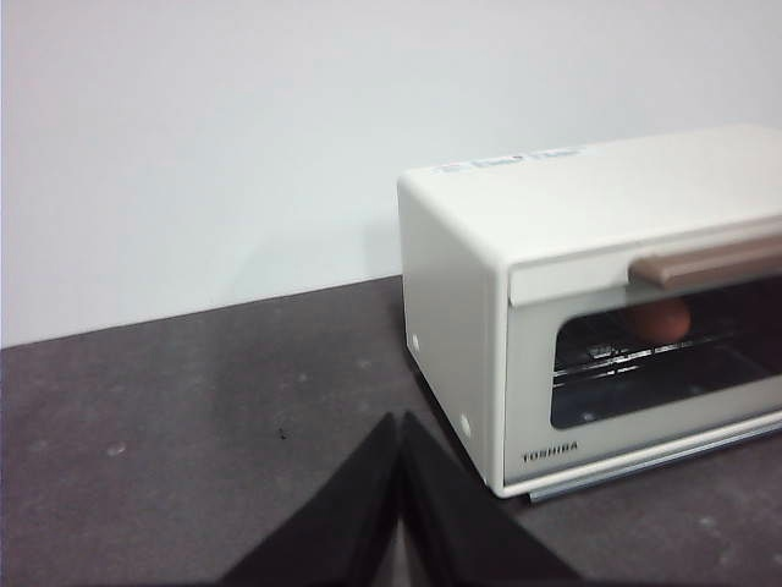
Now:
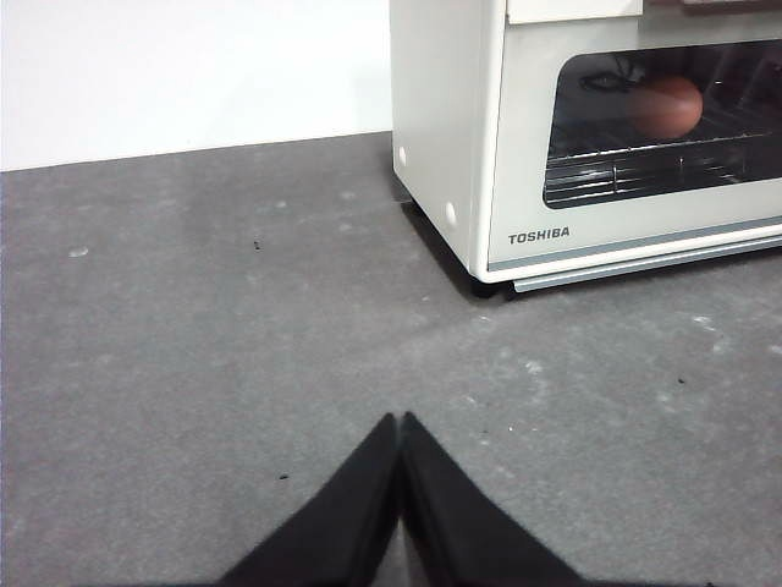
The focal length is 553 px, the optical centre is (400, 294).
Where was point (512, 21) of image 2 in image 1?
[514, 304]
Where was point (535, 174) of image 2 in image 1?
[543, 406]
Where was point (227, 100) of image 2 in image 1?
[248, 263]
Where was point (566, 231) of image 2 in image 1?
[574, 445]
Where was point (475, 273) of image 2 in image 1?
[493, 488]
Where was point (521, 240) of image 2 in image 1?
[533, 457]
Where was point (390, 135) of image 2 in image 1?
[399, 281]
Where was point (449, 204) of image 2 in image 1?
[463, 416]
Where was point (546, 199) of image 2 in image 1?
[554, 423]
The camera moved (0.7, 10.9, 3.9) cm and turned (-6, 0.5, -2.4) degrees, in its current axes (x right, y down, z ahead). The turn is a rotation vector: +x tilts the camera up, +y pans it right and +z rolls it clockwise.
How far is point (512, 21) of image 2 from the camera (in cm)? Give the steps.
Match in image 1: (514, 304)
Lens distortion: small
With the camera's turn undone = (514, 304) rotated by (6, -0.5, 2.4) degrees = (510, 251)
Disparity in y = 251 - 21 = 230 px
Pixels from centre = 251 - 294 = -43 px
Depth = (focal length × move down - pixels from centre × move ahead) / disparity = (553 × 10.9 - (-43) × 3.9) / 230 = (6027.7 - (-167.7)) / 230 = 6195.4 / 230 = 26.9 cm
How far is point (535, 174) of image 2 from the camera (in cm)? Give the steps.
Match in image 1: (543, 406)
Lens distortion: small
With the camera's turn undone = (543, 406) rotated by (6, -0.5, 2.4) degrees = (532, 352)
Disparity in y = 352 - 174 = 178 px
Pixels from centre = 352 - 294 = 58 px
Depth = (focal length × move down - pixels from centre × move ahead) / disparity = (553 × 10.9 - 58 × 3.9) / 178 = (6027.7 - 226.2) / 178 = 5801.5 / 178 = 32.6 cm
